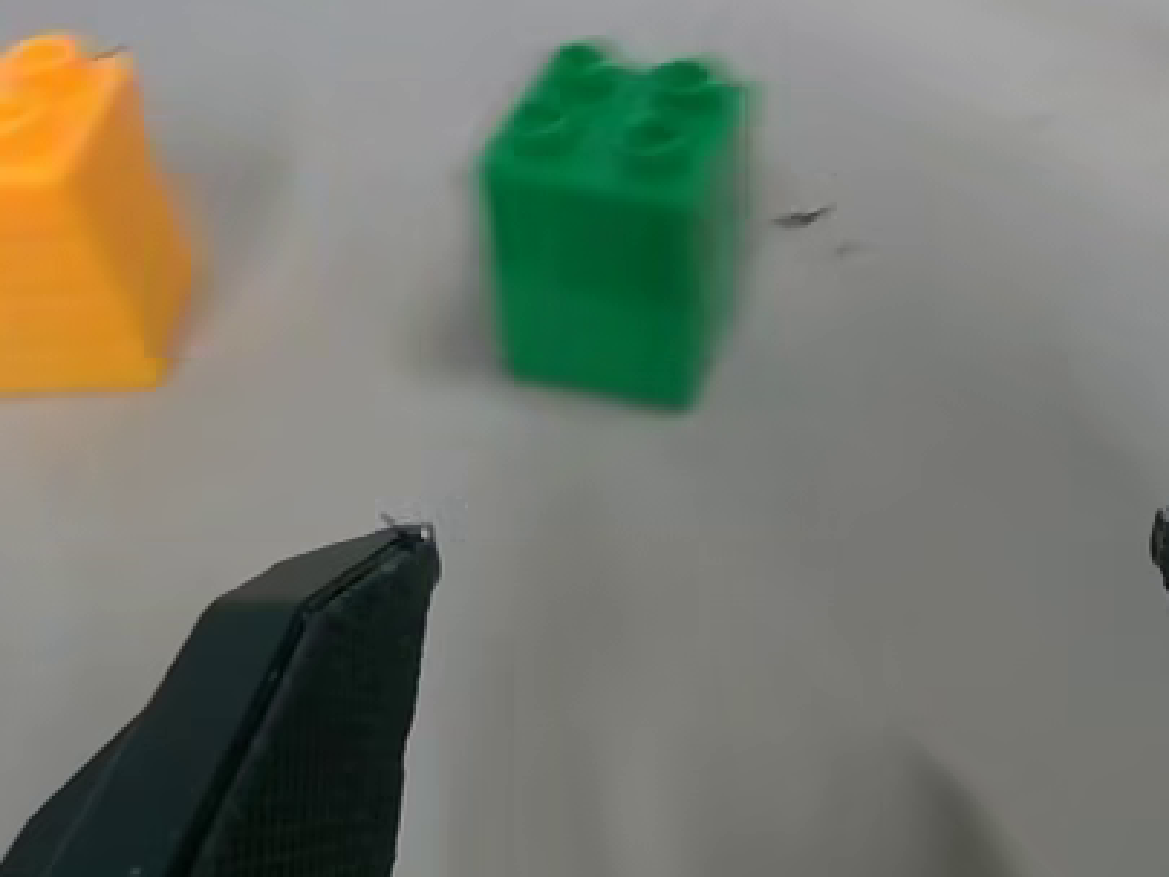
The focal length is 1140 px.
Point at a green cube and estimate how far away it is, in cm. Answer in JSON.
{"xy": [616, 220], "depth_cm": 14.3}
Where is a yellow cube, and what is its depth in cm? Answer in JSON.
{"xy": [10, 209], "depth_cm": 14.3}
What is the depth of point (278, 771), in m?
0.066
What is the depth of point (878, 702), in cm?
13.5
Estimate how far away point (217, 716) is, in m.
0.065
